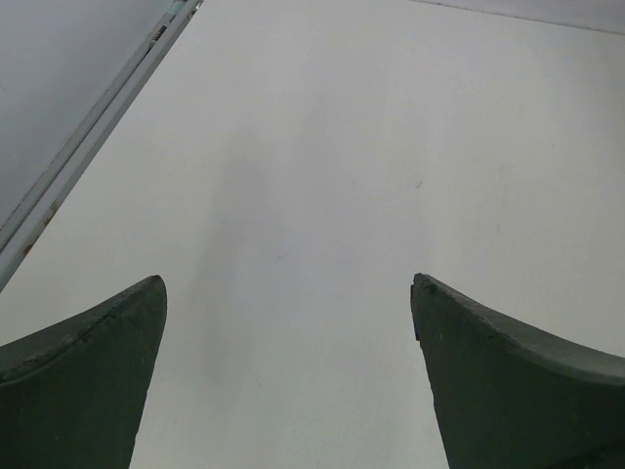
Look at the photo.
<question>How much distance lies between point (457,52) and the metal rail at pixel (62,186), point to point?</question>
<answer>0.371 meters</answer>
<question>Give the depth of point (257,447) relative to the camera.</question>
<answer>0.213 meters</answer>
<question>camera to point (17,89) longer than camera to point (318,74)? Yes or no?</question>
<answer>No</answer>
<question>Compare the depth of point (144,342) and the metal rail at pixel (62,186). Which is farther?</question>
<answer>The metal rail at pixel (62,186)</answer>
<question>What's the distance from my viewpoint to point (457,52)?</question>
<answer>0.406 meters</answer>
